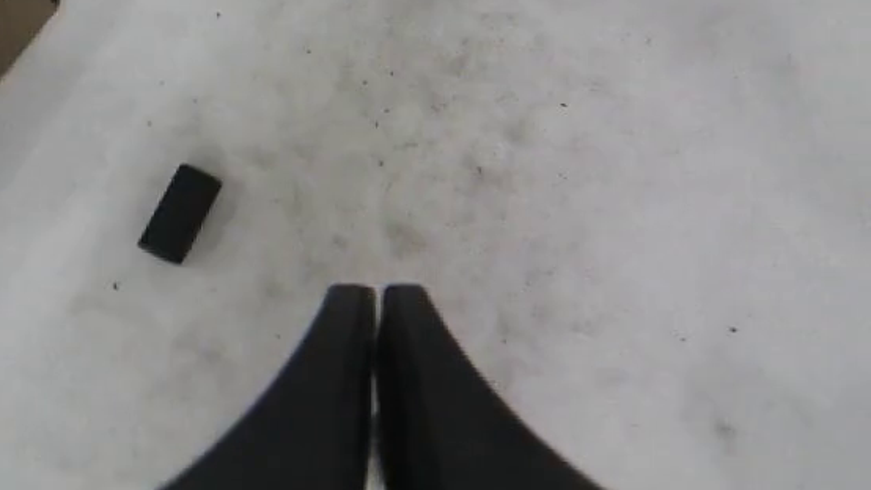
the sleeve at x=180, y=214 physical width ... 17 mm
real length of the sleeve at x=180, y=214 ... 35 mm
the sleeve at x=180, y=214 z distance from camera ... 287 mm
